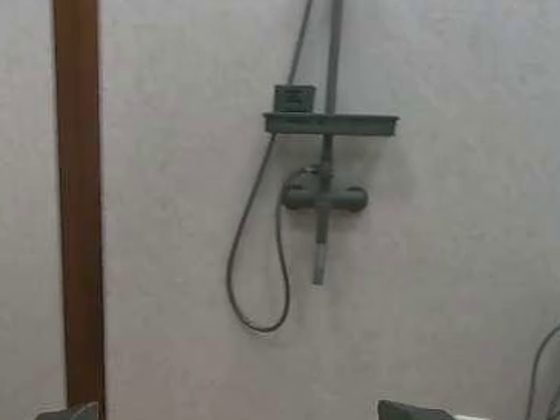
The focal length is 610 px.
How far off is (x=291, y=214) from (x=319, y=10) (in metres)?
0.46

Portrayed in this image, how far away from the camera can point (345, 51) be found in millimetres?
1433

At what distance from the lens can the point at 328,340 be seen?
59.18 inches

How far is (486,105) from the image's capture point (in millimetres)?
1426

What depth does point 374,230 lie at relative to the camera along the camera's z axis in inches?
57.81

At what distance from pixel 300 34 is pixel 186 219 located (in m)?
0.50

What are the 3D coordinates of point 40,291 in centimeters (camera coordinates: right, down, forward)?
(-63.7, 21.6, 154.3)

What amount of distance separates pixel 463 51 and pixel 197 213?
0.70 metres

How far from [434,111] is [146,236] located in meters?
0.74

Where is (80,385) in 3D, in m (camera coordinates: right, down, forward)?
(-0.254, 0.224, 0.734)

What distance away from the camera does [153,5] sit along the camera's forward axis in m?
1.45

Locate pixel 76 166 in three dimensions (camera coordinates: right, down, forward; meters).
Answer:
(-0.224, -0.047, 0.653)

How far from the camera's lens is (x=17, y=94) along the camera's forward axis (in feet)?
4.91

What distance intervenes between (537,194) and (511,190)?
0.186ft

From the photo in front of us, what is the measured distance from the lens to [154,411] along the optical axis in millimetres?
1552

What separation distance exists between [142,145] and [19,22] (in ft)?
1.41

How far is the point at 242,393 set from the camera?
1.53 m

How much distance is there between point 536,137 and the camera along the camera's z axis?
4.678 feet
